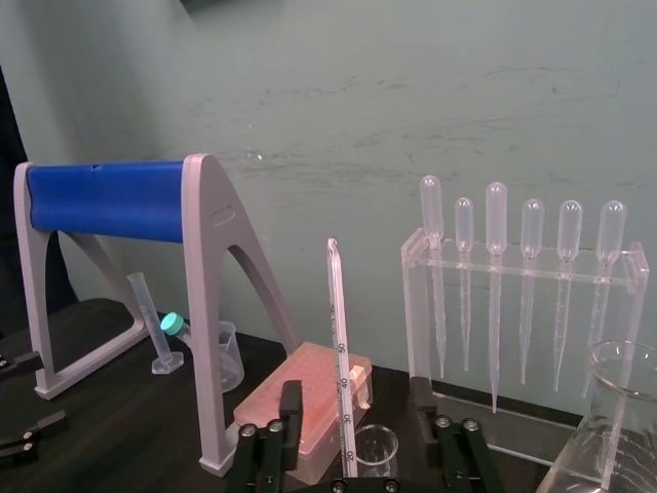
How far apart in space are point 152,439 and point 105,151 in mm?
842

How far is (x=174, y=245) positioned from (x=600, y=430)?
3.142 feet

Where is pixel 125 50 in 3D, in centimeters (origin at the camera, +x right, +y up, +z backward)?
(-43.1, 42.2, -83.4)

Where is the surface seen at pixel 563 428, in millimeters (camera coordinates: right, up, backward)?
(203, -155, -353)

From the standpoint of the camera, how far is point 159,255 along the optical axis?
3.452ft

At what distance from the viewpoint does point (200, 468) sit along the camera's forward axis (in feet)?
1.242

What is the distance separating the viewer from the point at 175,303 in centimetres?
111.4

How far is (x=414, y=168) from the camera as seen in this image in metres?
0.623

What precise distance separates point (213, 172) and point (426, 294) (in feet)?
0.690

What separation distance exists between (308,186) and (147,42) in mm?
443

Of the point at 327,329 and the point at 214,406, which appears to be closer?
the point at 214,406

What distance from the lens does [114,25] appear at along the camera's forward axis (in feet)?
2.690

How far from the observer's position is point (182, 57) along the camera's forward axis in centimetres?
76.6

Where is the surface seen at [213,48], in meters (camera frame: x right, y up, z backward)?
(-0.215, 0.368, -0.723)

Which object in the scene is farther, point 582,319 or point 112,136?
point 112,136

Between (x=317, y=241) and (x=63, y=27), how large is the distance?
763 millimetres

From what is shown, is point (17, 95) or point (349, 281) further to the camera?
point (17, 95)

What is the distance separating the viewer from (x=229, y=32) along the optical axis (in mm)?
692

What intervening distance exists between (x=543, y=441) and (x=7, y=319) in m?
0.932

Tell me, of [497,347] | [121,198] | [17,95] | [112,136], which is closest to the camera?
[497,347]

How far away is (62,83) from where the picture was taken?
0.986m

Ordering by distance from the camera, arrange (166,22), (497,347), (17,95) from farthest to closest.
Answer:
(17,95) > (166,22) > (497,347)

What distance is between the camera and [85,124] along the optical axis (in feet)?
3.312
